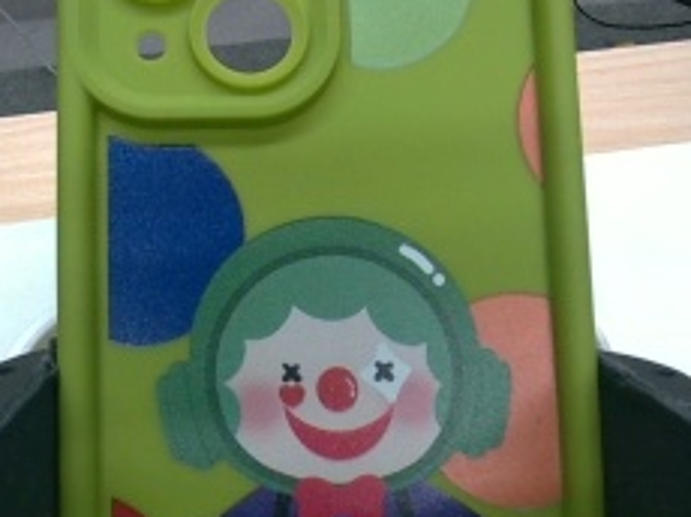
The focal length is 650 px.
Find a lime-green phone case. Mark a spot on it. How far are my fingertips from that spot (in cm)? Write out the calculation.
Where the fingertips would meet: at (326, 383), depth: about 11.4 cm
Lime-green phone case: at (328, 356), depth: about 9.2 cm
Forward = object depth - fingertip depth = 9.2 - 11.4 = -2.2 cm
Right of the fingertips: about -0.1 cm
Down from the fingertips: about -0.5 cm
Straight-line distance = sqrt(forward^2 + right^2 + down^2) = sqrt((-2.2)^2 + (-0.1)^2 + (-0.5)^2) = 2.3 cm
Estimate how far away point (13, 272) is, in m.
0.24
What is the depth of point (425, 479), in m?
0.09
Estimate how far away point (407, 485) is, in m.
0.09
